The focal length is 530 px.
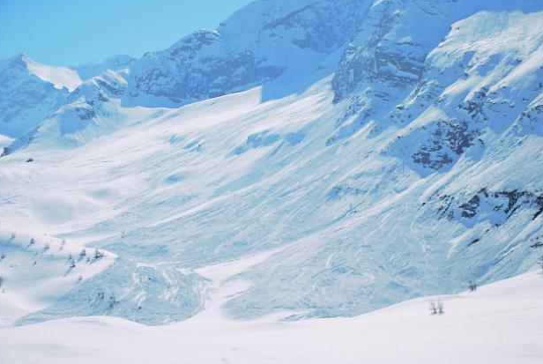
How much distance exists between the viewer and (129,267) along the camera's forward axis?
7504cm

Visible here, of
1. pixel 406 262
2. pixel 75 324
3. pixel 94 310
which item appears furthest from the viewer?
pixel 406 262

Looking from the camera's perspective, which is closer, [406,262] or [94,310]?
[94,310]

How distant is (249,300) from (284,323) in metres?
38.2

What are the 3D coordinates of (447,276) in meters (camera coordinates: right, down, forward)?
(23.44, 12.57, 70.52)

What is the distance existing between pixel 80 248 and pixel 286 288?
3089 centimetres

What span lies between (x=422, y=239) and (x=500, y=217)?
11.4m

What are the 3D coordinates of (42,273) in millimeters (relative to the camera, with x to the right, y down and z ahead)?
(-30542, 12239, 70822)

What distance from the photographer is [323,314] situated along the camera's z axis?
68811 mm

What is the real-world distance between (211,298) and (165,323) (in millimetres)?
11089

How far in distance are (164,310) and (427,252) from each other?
3805cm

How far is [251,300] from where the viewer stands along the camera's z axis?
7528 centimetres

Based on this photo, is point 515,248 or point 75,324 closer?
point 75,324

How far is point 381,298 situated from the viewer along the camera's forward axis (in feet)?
230

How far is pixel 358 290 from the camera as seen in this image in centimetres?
7292

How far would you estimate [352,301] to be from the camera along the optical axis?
7068 centimetres

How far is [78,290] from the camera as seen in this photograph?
6655 centimetres

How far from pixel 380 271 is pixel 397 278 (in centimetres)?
308

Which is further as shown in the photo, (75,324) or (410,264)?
(410,264)

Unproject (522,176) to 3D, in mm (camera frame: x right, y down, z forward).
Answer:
(36708, -776, 77443)

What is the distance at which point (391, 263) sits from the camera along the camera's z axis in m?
76.8

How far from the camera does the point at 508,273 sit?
64377 millimetres

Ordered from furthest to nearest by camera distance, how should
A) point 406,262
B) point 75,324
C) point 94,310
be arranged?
1. point 406,262
2. point 94,310
3. point 75,324
